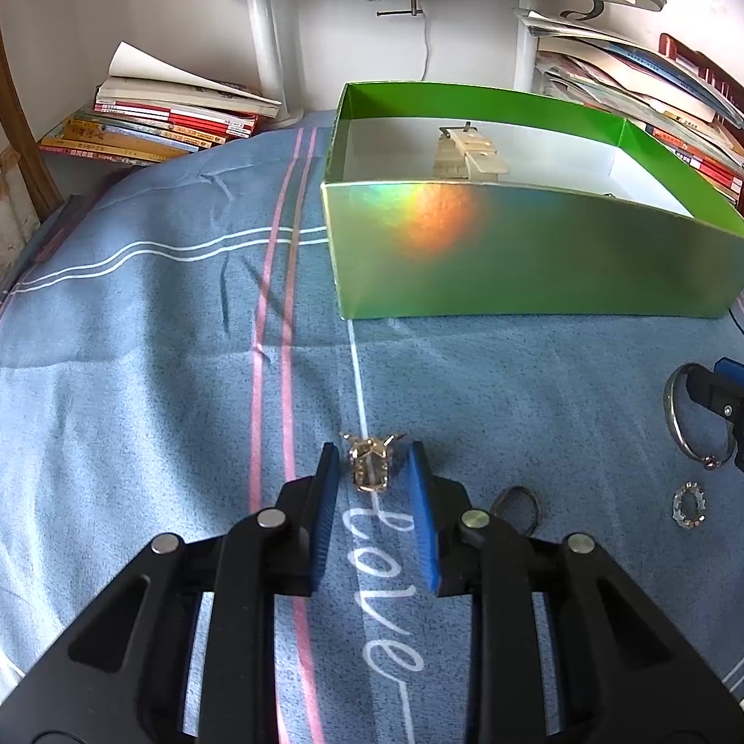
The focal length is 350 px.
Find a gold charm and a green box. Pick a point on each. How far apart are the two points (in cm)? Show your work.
Gold charm: pixel (371, 458), depth ≈ 12.7 cm
Green box: pixel (416, 244), depth ≈ 13.0 cm
Difference in the image plane ≈ 8.3 cm
Depth difference = 13.0 − 12.7 = 0.3 cm
Straight-line distance = √(difference in the image plane² + depth difference²) = √(8.3² + 0.3²) = 8.3 cm
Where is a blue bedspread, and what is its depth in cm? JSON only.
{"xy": [177, 365], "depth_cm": 15.9}
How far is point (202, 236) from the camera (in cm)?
22.5
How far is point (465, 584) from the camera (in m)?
0.064
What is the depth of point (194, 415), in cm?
14.4
